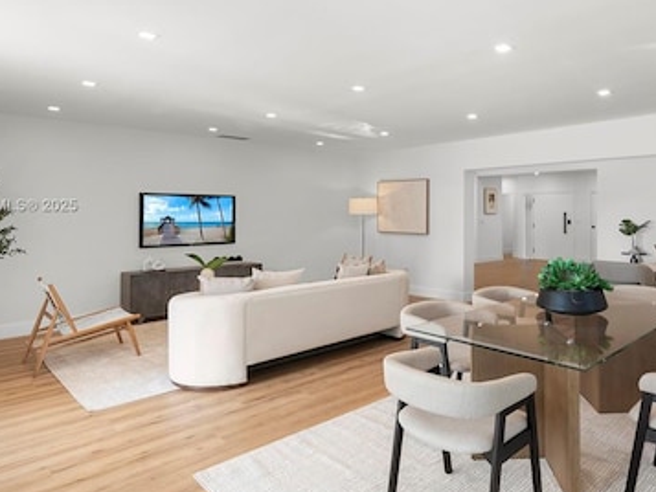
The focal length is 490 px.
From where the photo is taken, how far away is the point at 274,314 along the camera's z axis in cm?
438

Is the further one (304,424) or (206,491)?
(304,424)

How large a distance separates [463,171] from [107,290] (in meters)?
5.03

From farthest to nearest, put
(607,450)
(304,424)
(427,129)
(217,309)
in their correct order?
1. (427,129)
2. (217,309)
3. (304,424)
4. (607,450)

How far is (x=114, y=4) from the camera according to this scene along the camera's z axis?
110 inches

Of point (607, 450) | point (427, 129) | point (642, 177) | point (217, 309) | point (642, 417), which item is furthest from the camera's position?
point (642, 177)

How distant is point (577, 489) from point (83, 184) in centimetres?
638

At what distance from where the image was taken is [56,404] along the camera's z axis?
4.19m

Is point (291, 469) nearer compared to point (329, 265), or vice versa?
point (291, 469)

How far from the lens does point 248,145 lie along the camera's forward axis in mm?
8038

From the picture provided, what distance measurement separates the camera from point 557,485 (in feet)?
7.87

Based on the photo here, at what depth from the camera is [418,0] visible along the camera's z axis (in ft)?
7.98

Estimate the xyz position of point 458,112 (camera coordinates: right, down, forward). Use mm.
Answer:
(1453, -1470, 5144)

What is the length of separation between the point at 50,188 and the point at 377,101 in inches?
162

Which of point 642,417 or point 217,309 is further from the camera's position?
point 217,309

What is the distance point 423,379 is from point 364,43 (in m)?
2.21

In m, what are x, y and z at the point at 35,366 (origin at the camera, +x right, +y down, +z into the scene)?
(-2.51, 1.04, 5.18)

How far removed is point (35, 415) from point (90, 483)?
1.29 m

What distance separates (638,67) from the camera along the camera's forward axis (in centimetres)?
320

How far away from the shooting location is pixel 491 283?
8.80m

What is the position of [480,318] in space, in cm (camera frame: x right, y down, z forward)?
(95, 44, 293)

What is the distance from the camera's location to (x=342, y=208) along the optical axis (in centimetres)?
912

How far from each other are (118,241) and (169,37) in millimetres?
4259
